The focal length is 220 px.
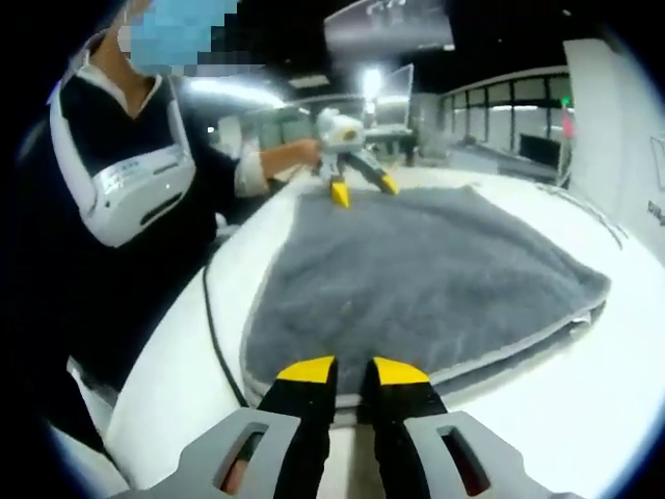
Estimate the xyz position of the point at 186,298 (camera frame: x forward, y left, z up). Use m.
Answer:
(0.181, 0.164, -0.042)

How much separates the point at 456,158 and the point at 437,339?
2599 millimetres

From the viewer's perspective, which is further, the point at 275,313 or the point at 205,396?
the point at 275,313

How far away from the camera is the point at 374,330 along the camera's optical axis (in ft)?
0.442

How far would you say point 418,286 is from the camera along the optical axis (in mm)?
164

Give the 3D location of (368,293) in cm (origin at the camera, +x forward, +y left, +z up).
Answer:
(16.3, -1.7, -2.6)

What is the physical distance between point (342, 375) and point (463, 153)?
8.477ft

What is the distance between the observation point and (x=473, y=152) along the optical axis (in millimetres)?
1846

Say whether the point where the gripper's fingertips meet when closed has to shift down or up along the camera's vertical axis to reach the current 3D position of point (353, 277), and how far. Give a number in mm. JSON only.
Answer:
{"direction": "up", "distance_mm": 40}

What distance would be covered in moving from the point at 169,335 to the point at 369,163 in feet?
1.312

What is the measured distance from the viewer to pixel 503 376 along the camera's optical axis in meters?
0.094

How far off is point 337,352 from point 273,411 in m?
0.060

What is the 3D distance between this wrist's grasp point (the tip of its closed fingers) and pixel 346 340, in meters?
0.013

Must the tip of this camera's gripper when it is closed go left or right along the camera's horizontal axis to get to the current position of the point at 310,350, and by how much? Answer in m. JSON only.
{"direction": "left", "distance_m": 0.032}

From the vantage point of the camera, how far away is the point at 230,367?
0.118 metres

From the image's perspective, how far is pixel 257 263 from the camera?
22.9 cm

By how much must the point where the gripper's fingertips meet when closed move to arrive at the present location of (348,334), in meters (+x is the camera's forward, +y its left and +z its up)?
(0.000, 0.010, 0.010)

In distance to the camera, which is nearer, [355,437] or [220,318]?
[355,437]

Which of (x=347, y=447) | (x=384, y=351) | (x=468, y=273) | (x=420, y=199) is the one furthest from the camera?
(x=420, y=199)

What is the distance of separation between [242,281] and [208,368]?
0.101m

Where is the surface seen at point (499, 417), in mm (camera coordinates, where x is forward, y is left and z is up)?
(73, -83, -86)

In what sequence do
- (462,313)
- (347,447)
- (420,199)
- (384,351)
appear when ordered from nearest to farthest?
(347,447) → (384,351) → (462,313) → (420,199)

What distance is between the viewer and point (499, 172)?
164.7 cm

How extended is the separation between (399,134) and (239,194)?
522 millimetres

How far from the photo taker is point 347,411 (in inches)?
3.66

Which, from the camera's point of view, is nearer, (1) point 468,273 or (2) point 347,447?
(2) point 347,447

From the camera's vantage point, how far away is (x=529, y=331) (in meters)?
0.111
